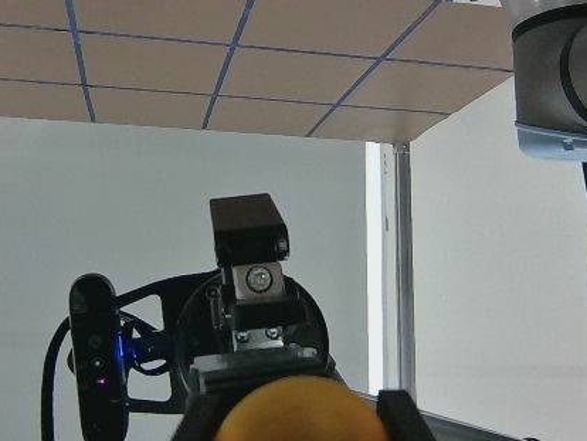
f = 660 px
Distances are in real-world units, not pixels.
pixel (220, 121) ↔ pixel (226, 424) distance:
1.29 m
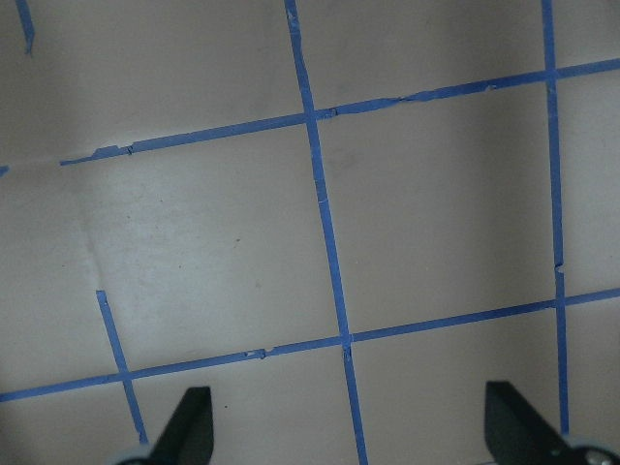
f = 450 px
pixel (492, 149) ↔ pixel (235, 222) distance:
0.27 m
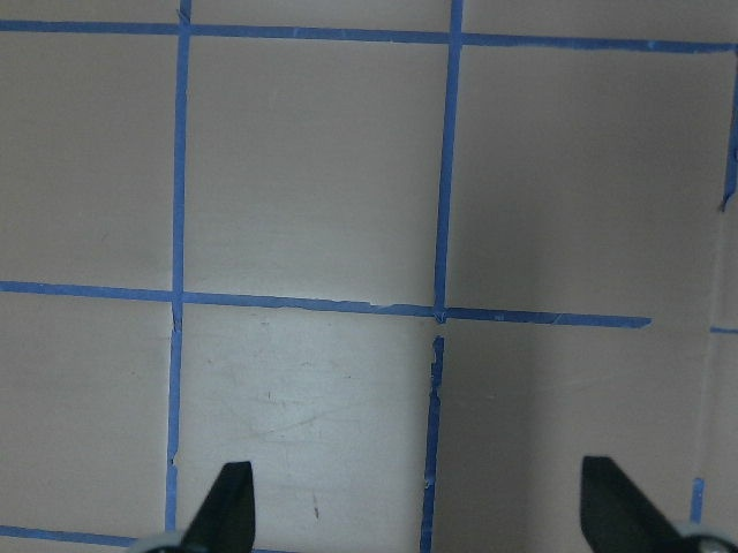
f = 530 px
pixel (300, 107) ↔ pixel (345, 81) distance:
0.05 m
